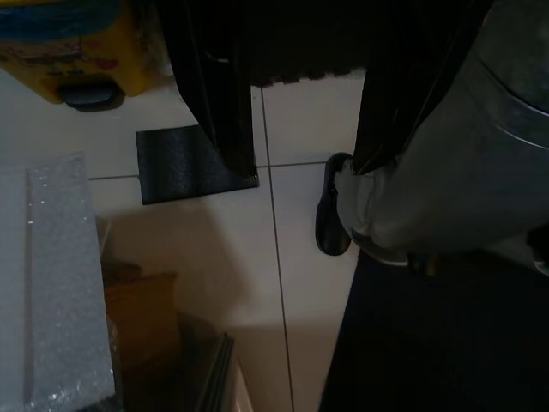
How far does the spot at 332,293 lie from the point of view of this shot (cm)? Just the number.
65.4
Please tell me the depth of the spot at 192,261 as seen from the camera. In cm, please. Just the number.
64.4
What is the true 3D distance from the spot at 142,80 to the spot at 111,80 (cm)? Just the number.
5.6
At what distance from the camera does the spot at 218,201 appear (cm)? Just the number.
66.0
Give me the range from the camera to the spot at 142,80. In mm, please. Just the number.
649
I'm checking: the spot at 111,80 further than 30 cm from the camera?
yes
